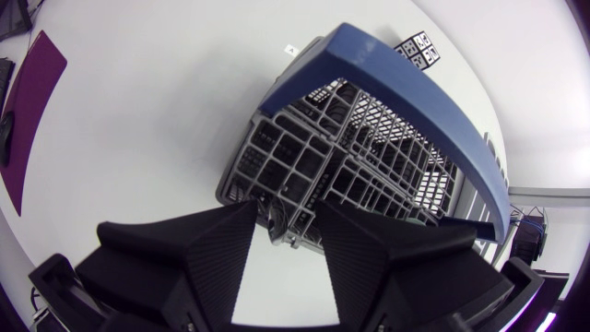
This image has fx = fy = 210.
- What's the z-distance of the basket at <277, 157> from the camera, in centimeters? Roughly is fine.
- 14 cm or so.
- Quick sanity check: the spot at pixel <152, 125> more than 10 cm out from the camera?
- Yep
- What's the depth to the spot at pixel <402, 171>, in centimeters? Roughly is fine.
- Looks like 16 cm.
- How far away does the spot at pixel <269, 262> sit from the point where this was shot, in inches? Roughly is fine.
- Close to 10 in.
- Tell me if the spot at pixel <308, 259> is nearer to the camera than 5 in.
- Nope
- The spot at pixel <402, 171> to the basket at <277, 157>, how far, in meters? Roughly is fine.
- Just about 0.11 m.
